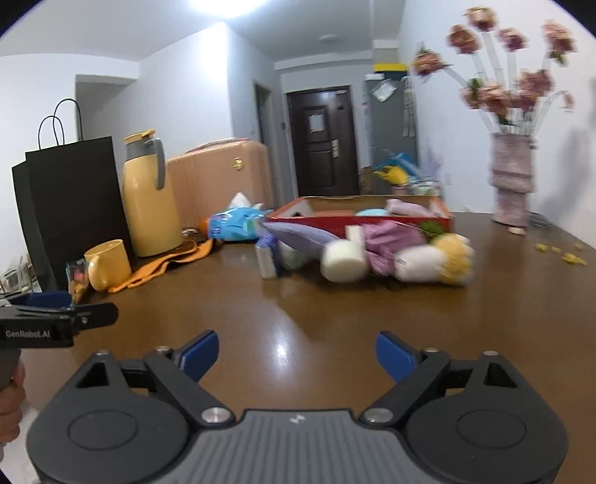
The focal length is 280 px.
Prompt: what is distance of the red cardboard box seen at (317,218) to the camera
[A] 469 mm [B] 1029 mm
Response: A

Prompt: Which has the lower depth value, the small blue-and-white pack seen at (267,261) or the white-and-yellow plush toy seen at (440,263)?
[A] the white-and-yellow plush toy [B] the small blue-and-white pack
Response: A

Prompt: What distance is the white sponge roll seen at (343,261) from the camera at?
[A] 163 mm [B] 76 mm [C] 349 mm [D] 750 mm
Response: C

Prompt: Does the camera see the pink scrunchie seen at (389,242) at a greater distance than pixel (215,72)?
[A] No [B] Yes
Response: A

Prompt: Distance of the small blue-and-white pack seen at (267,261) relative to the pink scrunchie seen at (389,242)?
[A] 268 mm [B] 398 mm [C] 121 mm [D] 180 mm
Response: D

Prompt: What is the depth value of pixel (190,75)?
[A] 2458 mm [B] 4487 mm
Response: A

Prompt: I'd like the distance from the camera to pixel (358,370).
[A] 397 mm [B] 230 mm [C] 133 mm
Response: B

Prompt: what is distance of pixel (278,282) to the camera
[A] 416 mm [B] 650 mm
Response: A

